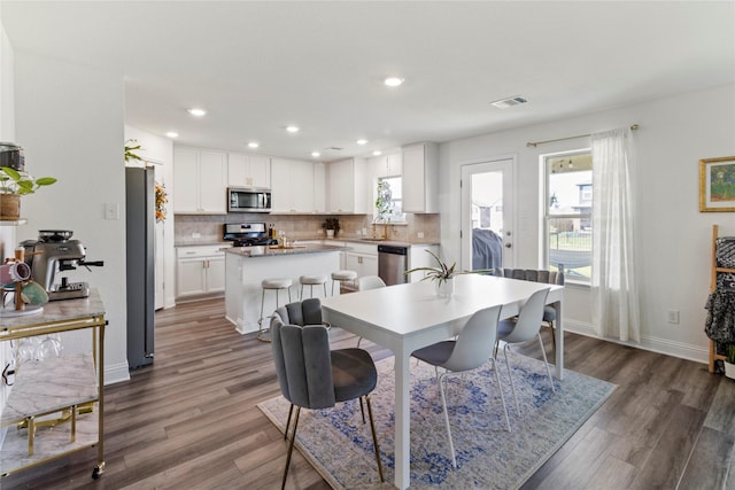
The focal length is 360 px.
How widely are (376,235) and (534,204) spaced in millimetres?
3060

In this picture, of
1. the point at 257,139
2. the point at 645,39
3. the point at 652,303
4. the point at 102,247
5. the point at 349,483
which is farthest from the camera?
the point at 257,139

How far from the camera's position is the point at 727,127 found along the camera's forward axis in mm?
3121

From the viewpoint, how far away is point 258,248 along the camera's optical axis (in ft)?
14.9

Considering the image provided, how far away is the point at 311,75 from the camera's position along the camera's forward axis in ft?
9.53

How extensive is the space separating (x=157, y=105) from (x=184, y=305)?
297 centimetres

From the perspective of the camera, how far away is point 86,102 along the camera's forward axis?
9.03 ft

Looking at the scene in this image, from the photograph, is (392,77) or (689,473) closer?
(689,473)

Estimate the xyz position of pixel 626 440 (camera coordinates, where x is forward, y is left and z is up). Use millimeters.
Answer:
(2129, -1525, -1150)

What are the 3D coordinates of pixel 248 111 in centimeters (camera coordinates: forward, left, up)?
(390, 128, 144)

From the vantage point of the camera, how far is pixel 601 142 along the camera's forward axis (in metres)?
3.79

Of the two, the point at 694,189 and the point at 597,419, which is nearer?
the point at 597,419

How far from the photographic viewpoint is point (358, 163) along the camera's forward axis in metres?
6.77

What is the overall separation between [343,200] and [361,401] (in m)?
5.07

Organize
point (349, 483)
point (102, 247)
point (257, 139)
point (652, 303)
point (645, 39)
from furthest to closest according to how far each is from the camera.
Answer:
point (257, 139), point (652, 303), point (102, 247), point (645, 39), point (349, 483)

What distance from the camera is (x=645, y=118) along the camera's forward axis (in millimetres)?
3555

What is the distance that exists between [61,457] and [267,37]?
8.67ft

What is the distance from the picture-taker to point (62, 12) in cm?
203

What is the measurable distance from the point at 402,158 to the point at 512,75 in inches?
115

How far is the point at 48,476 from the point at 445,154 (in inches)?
206

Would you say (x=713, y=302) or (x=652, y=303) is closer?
(x=713, y=302)

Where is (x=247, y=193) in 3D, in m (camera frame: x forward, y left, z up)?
(6.26, 2.08, 0.90)

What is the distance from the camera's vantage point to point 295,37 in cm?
230
